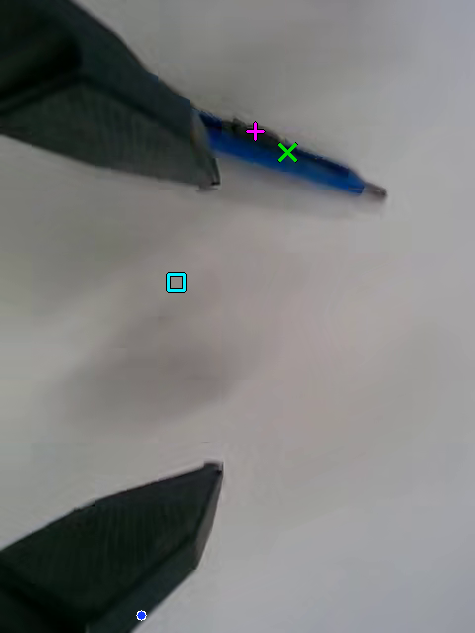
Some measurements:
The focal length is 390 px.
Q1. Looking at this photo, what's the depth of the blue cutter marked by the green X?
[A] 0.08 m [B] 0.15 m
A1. B

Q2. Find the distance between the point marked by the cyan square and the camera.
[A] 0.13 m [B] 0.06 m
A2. A

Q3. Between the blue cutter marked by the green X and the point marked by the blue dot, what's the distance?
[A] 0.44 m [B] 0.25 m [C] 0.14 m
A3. C

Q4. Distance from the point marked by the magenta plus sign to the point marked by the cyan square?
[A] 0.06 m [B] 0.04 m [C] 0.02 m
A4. A

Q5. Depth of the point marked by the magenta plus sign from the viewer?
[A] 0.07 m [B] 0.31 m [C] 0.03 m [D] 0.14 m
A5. D

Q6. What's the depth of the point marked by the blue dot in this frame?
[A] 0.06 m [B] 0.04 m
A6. A

